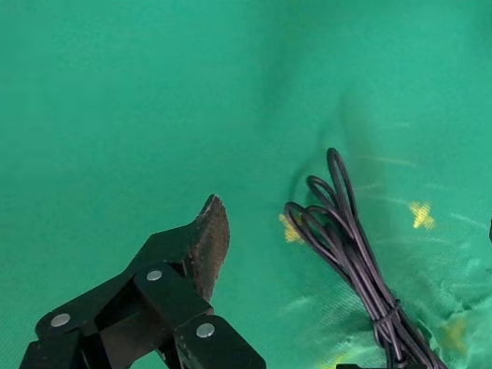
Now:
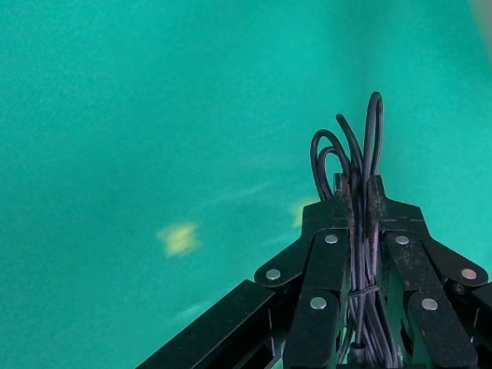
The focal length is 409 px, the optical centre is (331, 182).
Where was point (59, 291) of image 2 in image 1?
hidden
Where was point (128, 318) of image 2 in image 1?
[238, 305]
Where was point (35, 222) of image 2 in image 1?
[156, 194]
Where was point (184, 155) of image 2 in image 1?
[307, 141]
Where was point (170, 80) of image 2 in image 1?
[299, 62]
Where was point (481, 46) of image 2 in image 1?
out of view
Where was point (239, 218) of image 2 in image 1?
[357, 213]
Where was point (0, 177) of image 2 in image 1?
[126, 143]
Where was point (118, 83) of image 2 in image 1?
[247, 59]
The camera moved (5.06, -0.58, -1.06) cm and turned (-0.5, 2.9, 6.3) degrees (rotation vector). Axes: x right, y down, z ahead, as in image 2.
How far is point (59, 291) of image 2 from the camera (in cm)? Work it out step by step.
Same point in image 1: hidden, so can't triangulate
Depth ~ 18.4 cm
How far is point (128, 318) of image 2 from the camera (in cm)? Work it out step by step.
Same point in image 1: (238, 305)
Lens distortion: small
With the camera's turn undone = (238, 305) rotated by (0.5, -2.9, -6.3) degrees = (230, 313)
Shift in x = 230 - 128 = 102 px
Pixels from centre = 230 - 331 = -101 px
Depth = (focal length * move right - pixels from centre * move ahead) / shift = (409 * 5.06 - (-101) * (-1.06)) / 102 = (2069.54 - 107.06) / 102 = 1962.48 / 102 = 19.2 cm
